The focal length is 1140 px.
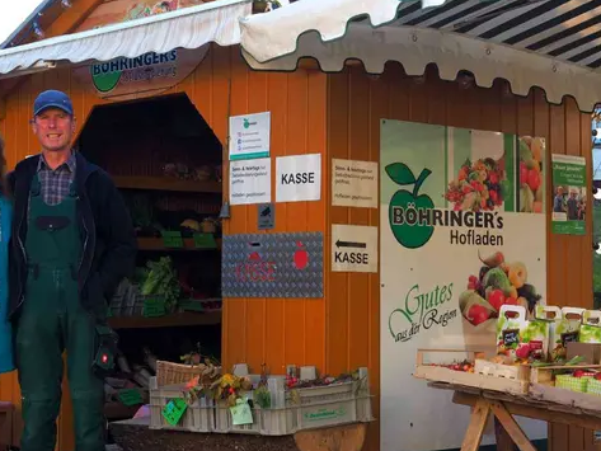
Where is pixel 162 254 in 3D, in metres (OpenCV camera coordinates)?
(-1.15, 0.24, 9.48)

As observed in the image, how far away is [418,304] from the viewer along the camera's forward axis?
7022mm

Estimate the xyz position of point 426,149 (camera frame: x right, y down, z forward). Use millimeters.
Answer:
(778, -472, 7089)

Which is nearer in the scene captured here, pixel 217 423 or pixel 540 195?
pixel 217 423

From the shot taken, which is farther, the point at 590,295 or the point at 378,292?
the point at 590,295

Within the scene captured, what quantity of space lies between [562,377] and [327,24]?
6.67 feet

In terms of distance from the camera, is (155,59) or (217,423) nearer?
(217,423)

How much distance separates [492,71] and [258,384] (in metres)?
2.26

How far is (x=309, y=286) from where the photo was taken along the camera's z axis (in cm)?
654

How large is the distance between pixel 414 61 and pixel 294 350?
5.86ft

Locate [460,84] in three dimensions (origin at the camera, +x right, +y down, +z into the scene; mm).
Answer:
(1015, -894, 7261)

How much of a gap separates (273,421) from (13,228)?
1681 mm

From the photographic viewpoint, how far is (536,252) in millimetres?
7773

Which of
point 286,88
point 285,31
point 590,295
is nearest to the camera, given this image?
point 285,31

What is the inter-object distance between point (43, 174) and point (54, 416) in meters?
1.27

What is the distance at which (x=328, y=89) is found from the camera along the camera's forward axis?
651 centimetres

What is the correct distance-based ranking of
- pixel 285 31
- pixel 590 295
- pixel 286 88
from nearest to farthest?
pixel 285 31 < pixel 286 88 < pixel 590 295

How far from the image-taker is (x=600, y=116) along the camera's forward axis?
11.3 m

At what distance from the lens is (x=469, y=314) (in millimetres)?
7283

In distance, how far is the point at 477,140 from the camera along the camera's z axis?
7.40 metres

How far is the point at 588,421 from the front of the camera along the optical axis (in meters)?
5.59

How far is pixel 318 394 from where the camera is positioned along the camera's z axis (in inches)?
239

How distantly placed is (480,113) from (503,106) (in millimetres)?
247
